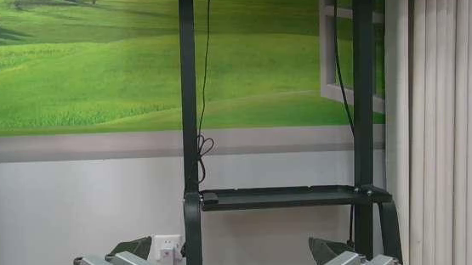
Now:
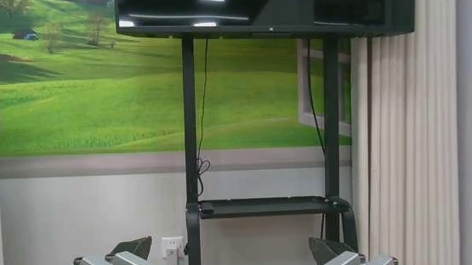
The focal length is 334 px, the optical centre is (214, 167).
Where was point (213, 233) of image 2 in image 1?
[217, 228]
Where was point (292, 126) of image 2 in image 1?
[312, 101]
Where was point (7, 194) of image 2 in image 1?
out of view
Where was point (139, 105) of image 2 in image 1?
[128, 75]
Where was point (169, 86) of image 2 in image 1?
[164, 51]
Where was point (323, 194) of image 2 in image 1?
[352, 183]
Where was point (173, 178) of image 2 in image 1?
[169, 164]
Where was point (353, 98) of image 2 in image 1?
[389, 63]
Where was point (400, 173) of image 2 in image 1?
[450, 155]
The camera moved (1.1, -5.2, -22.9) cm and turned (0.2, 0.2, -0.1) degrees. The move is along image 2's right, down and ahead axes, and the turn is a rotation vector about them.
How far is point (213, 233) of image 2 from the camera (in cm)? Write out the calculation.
Same point in image 1: (217, 228)
Lens distortion: small
Corrected for the turn = (217, 228) rotated by (-0.2, -0.2, 0.1) degrees = (216, 229)
Shift in y = 229 - 233 = -4 px, too small to triangulate
Depth: about 131.9 cm
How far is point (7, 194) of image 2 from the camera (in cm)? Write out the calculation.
Same point in image 1: out of view, so can't triangulate
Depth: about 127.6 cm
